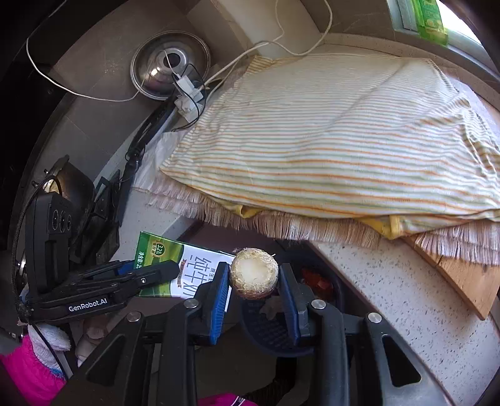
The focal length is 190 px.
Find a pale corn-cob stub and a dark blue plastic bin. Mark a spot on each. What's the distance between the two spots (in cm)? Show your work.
Pale corn-cob stub: pixel (254, 274), depth ≈ 10.7 cm
Dark blue plastic bin: pixel (275, 337), depth ≈ 42.8 cm
Gap in the image plane ≈ 29.3 cm
Depth gap = 42.8 − 10.7 = 32.1 cm
Distance = √(gap in the image plane² + depth gap²) = √(29.3² + 32.1²) = 43.5 cm
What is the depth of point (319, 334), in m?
0.061
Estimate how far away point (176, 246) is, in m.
0.161
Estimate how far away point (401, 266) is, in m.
0.127
